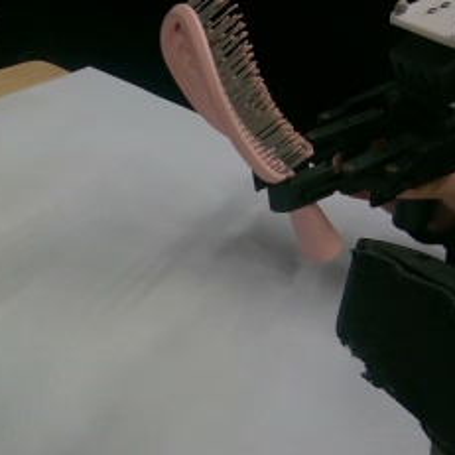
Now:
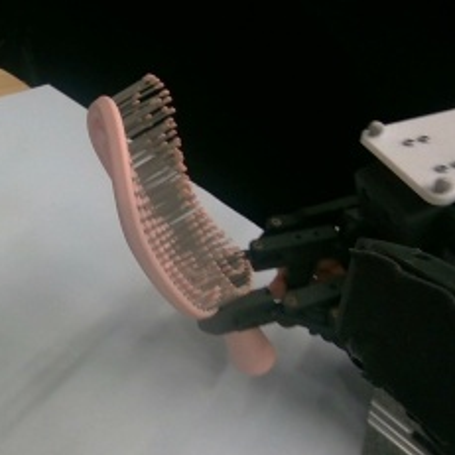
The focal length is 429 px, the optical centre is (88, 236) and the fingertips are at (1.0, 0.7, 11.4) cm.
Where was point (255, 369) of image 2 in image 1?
[323, 256]
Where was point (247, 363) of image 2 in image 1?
[315, 249]
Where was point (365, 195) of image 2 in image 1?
[401, 69]
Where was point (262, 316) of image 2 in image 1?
[325, 185]
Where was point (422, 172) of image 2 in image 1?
[446, 27]
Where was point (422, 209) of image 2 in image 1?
[451, 59]
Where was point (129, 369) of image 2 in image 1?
[210, 273]
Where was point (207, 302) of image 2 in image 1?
[281, 166]
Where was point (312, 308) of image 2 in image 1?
[367, 170]
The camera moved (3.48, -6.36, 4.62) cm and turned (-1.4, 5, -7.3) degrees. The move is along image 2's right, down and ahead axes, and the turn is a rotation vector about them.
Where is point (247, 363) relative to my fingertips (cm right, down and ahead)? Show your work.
Same point in image 1: (315, 249)
Lens distortion: small
Without the rotation = (315, 249) rotated by (1.4, -5, 7.3) degrees = (266, 263)
Disparity in y = 263 - 363 = -100 px
Pixels from centre = 263 - 236 = 27 px
Depth = (focal length × move down - pixels from centre × move ahead) / disparity = (429 × (-6.36) - 27 × 4.62) / (-100) = (-2728.44 - 124.74) / (-100) = -2853.18 / (-100) = 28.5 cm
Right of the camera = (x - centre x) × depth / focal length = (247 - 88) × 28.5 / 429 = 10.6 cm
Down from the camera = (y - centre y) × depth / focal length = (363 - 236) × 28.5 / 429 = 8.4 cm
From the fingertips = (right, down, depth) - fingertips = (10.6, 8.4, 28.5) - (1.0, 0.7, 11.4) = (9.6, 7.7, 17.1) cm
Between the fingers? no
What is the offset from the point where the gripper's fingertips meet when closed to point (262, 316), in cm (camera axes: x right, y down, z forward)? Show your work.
Same point in image 1: (325, 185)
Lens distortion: small
Without the rotation = (325, 185) rotated by (1.4, -5, 7.3) degrees = (284, 204)
Disparity in y = 204 - 316 = -112 px
Pixels from centre = 204 - 236 = -32 px
Depth = (focal length × move down - pixels from centre × move ahead) / disparity = (429 × (-6.36) - (-32) × 4.62) / (-112) = (-2728.44 - (-147.84)) / (-112) = -2580.6 / (-112) = 23.0 cm
Right of the camera = (x - centre x) × depth / focal length = (262 - 88) × 23.0 / 429 = 9.3 cm
Down from the camera = (y - centre y) × depth / focal length = (316 - 236) × 23.0 / 429 = 4.3 cm
From the fingertips = (right, down, depth) - fingertips = (9.3, 4.3, 23.0) - (1.0, 0.7, 11.4) = (8.3, 3.6, 11.6) cm
Between the fingers? no
